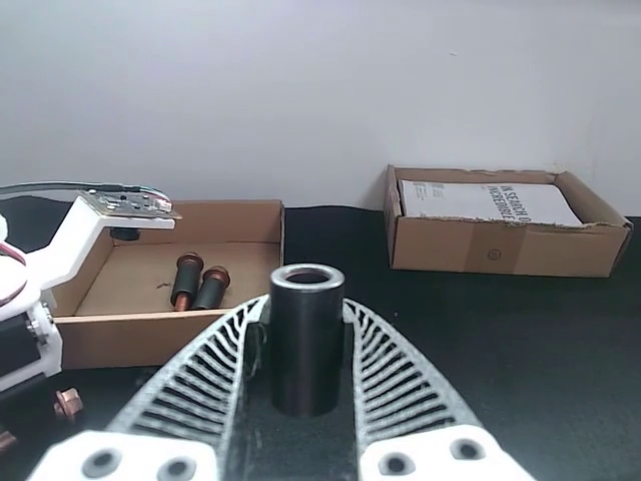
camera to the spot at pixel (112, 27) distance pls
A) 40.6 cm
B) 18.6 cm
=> A)
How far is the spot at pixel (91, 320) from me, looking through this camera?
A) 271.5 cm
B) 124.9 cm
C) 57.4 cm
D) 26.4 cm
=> D)
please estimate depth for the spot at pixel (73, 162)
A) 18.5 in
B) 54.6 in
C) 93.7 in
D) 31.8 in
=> A)
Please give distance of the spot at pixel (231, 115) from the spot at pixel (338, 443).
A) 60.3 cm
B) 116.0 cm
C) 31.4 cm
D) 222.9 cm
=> C)
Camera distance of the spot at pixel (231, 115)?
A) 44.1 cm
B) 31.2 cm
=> A)
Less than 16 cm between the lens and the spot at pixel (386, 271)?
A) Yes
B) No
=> B)
